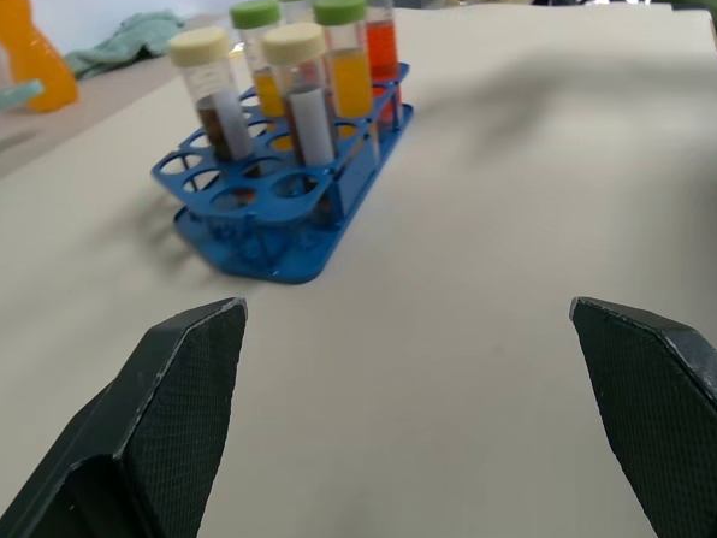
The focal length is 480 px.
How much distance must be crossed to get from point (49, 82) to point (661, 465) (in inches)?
27.24

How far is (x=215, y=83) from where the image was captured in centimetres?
27.5

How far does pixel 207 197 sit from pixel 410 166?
0.509ft

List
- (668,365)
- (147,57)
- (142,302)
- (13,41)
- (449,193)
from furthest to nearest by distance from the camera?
(147,57)
(13,41)
(449,193)
(142,302)
(668,365)

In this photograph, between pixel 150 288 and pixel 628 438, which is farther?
pixel 150 288

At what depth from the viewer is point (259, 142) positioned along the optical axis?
32.2 cm

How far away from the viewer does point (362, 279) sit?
0.873 ft

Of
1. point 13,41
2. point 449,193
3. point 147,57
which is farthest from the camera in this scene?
point 147,57

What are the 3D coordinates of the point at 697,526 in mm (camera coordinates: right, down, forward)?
(46, 35, 63)

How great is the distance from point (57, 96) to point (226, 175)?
1.399ft

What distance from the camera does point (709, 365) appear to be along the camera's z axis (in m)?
0.07

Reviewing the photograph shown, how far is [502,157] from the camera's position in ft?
1.15

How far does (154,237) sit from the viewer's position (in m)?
0.33

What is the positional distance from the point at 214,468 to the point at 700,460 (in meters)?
0.07

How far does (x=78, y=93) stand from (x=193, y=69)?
458 millimetres

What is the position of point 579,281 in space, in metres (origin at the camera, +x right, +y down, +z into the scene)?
(0.113, 0.006, 0.240)

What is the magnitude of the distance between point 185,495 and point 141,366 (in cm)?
2.0

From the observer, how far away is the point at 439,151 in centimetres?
37.1

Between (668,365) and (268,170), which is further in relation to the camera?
(268,170)

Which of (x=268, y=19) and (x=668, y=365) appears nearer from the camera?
(x=668, y=365)

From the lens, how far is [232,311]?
95 mm

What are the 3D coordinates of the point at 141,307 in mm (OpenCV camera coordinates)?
(-125, 22, 272)

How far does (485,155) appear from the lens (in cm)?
35.6
